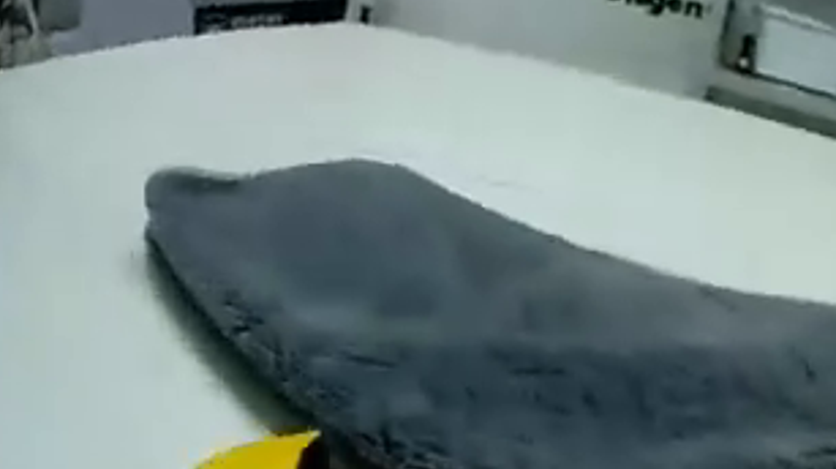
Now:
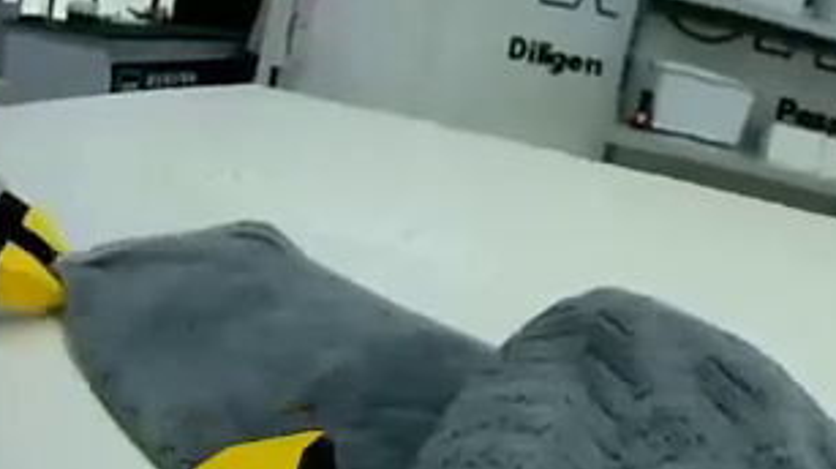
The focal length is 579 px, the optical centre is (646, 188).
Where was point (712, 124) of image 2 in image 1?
[814, 72]
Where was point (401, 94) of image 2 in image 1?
[495, 33]
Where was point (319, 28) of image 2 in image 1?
out of view
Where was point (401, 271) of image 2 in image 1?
[551, 223]
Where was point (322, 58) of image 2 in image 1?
out of view
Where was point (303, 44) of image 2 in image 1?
out of view
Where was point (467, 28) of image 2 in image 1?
out of view
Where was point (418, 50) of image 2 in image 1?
out of view
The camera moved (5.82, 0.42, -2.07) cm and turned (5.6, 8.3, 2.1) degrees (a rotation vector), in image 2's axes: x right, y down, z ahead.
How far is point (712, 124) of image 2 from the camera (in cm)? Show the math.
In image 1: (814, 72)
Lens distortion: small
Without the rotation = (814, 72) rotated by (-5.6, -8.3, -2.1) degrees = (721, 128)
Disparity in x = 721 - 712 = 9 px, too small to triangulate
Depth by eye ≈ 231.4 cm
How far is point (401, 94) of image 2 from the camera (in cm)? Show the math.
In image 1: (495, 33)
Lens distortion: too large to triangulate
Depth by eye ≈ 260.1 cm
